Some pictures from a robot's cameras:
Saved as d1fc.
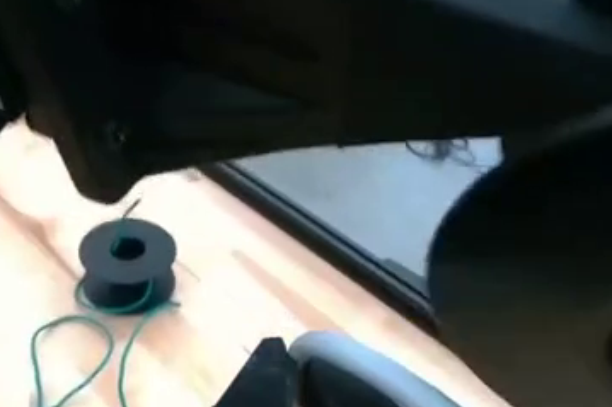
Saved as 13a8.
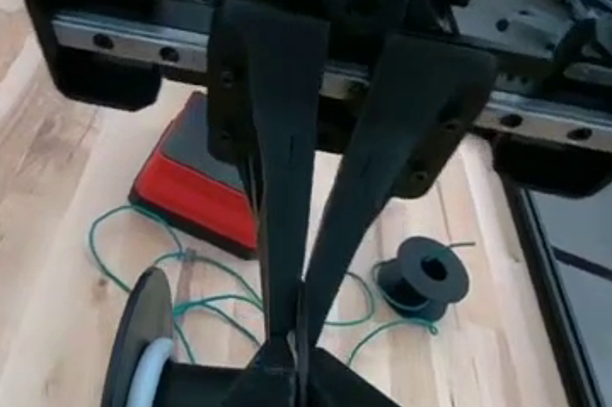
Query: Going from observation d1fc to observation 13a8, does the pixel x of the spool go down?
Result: No.
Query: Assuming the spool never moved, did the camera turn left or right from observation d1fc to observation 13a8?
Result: Left.
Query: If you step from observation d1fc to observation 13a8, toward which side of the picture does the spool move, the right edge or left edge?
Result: Right edge.
